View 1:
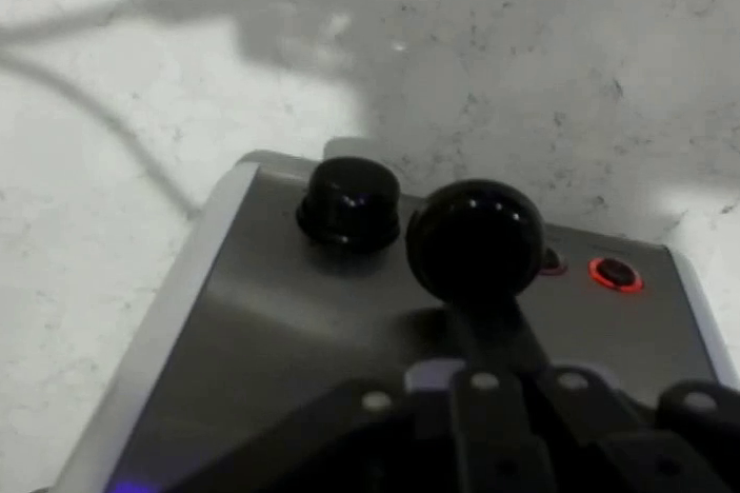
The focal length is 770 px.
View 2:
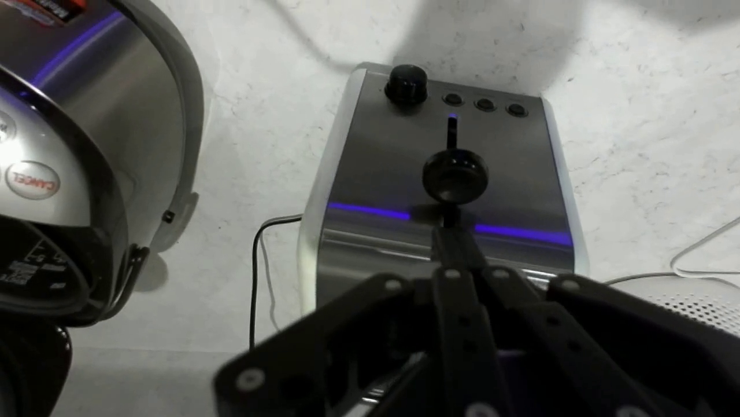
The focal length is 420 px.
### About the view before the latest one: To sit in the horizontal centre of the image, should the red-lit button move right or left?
left

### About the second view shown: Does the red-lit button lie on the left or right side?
left

